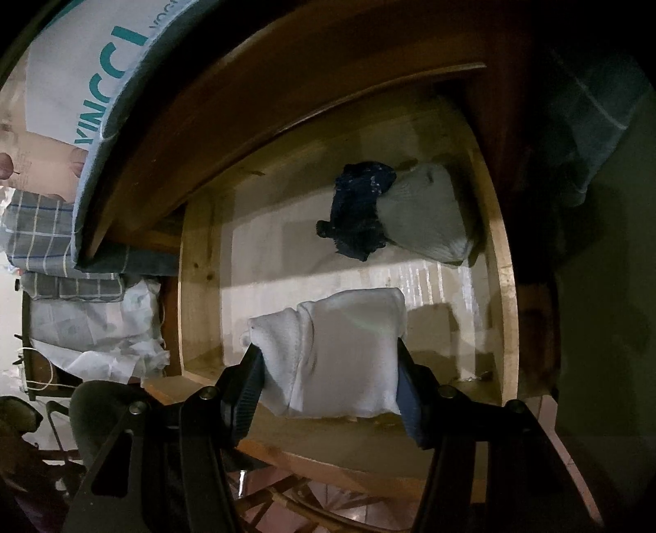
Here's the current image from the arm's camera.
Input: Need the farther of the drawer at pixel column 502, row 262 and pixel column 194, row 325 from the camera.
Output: Pixel column 194, row 325
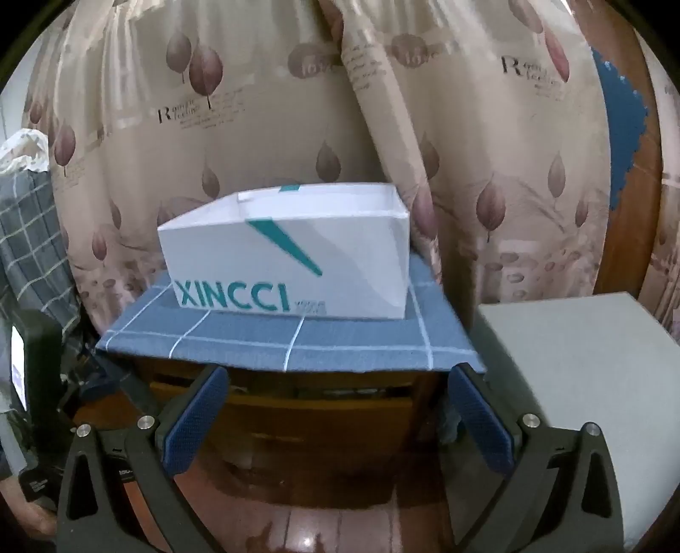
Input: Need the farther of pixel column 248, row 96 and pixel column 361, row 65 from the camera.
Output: Pixel column 248, row 96
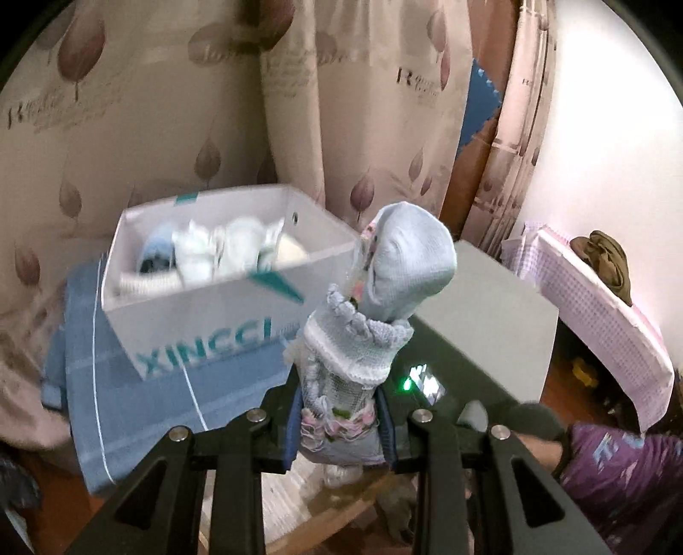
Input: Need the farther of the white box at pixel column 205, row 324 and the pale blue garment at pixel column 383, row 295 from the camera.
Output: The white box
